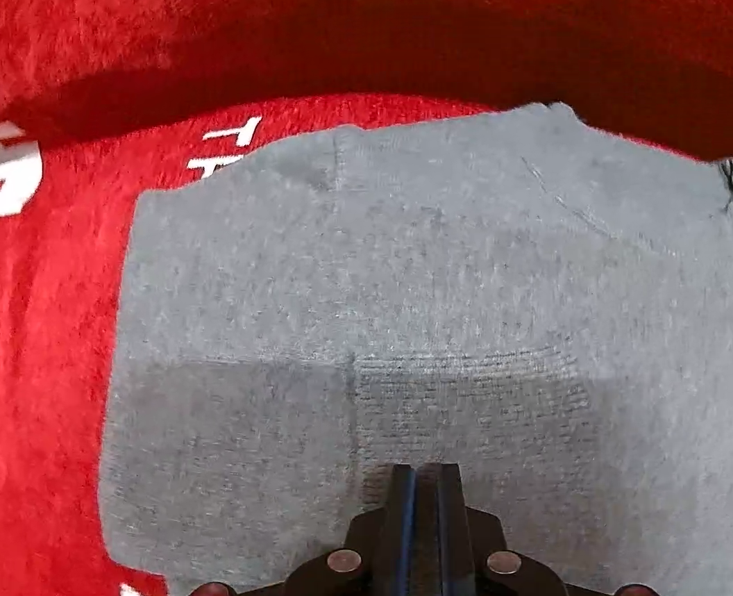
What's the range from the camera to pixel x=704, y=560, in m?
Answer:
It's about 0.105 m away.
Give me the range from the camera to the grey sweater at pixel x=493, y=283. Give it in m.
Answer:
I'd estimate 0.163 m.
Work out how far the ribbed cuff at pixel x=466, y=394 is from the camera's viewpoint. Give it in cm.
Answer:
Roughly 14.1 cm from the viewpoint.
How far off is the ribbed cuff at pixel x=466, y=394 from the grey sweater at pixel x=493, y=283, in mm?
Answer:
Roughly 47 mm.
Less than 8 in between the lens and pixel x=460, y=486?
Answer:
yes
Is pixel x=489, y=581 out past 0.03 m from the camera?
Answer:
yes
